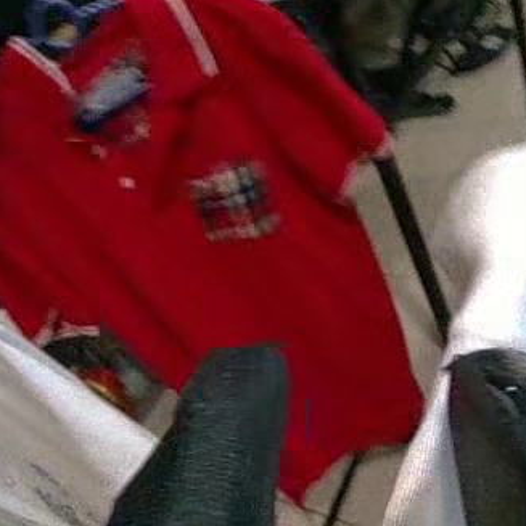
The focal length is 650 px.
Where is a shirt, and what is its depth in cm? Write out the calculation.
Position in the image: (193, 229)
Opposite edges: (138, 355), (321, 55)
Apparent size = √((321 - 138)² + (355 - 55)²) = 351 px
True size ≈ 38.5 cm
Distance from the camera = focal length · true size / apparent size = 650 · 38.5 / 351 = 71.3 cm
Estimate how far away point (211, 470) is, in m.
0.07
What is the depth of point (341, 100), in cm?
64.8
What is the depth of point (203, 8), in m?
0.59
